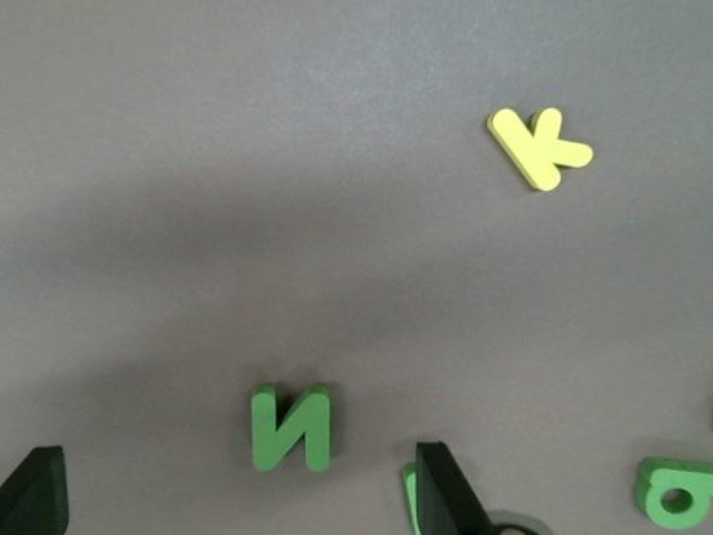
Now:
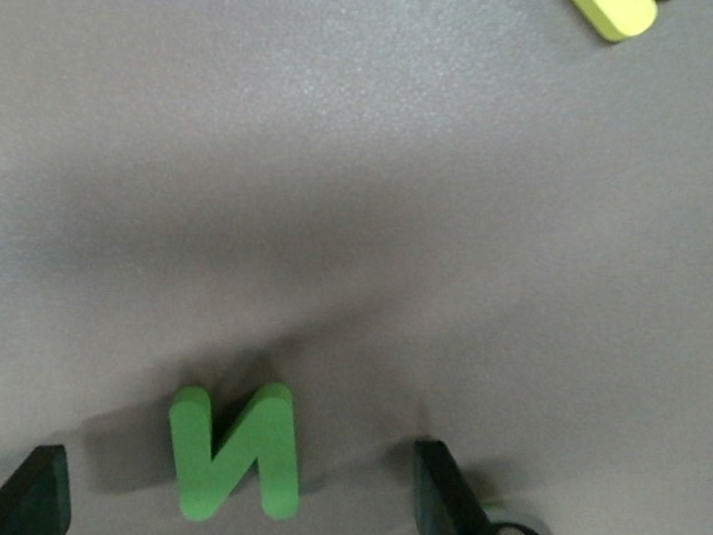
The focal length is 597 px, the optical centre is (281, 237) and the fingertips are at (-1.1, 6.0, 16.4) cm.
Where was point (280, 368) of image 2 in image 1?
[322, 375]
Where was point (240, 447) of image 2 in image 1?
[294, 425]
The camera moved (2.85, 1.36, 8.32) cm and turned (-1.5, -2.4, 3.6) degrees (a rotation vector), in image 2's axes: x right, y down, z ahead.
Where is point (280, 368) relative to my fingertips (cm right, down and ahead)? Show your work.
Match in image 1: (322, 375)
Lens distortion: small
Without the rotation = (322, 375) rotated by (1.5, 2.4, -3.6) degrees = (355, 356)
Shift in x = 355 - 280 = 75 px
Pixels from centre = 355 - 281 = 74 px
Depth = (focal length · move right - pixels from centre · move ahead) / shift = (597 · 2.85 - 74 · 8.32) / 75 = (1701.45 - 615.68) / 75 = 1085.77 / 75 = 14.5 cm
Right of the camera = (x - centre x) · depth / focal length = (280 - 281) · 14.5 / 597 = 0.0 cm
Down from the camera = (y - centre y) · depth / focal length = (368 - 237) · 14.5 / 597 = 3.2 cm
Offset = (right, down, depth) - fingertips = (0.0, 3.2, 14.5) - (-1.1, 6.0, 16.4) = (1.1, -2.8, -1.9) cm
If I closed now, would that point be between the fingertips? no
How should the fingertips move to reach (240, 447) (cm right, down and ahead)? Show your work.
Match in image 1: (294, 425)
Lens distortion: small
Without the rotation = (294, 425) rotated by (1.5, 2.4, -3.6) degrees = (330, 406)
Shift in x = 330 - 240 = 90 px
Pixels from centre = 330 - 281 = 49 px
Depth = (focal length · move right - pixels from centre · move ahead) / shift = (597 · 2.85 - 49 · 8.32) / 90 = (1701.45 - 407.68) / 90 = 1293.77 / 90 = 14.4 cm
Right of the camera = (x - centre x) · depth / focal length = (240 - 281) · 14.4 / 597 = -1.0 cm
Down from the camera = (y - centre y) · depth / focal length = (447 - 237) · 14.4 / 597 = 5.1 cm
Offset = (right, down, depth) - fingertips = (-1.0, 5.1, 14.4) - (-1.1, 6.0, 16.4) = (0.1, -0.9, -2.0) cm
If I closed now, would that point be between the fingertips? maybe
